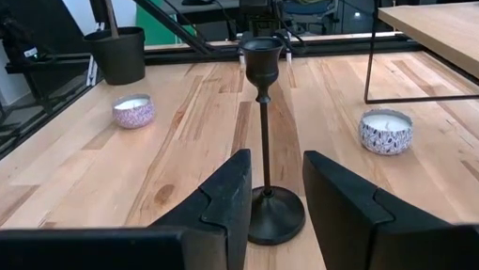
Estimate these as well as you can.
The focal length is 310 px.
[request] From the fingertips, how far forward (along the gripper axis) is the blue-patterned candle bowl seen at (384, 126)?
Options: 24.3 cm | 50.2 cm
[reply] 24.3 cm
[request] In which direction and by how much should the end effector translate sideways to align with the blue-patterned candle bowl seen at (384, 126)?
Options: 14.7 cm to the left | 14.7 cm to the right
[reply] 14.7 cm to the right
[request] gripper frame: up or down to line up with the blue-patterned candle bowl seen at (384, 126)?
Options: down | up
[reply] down
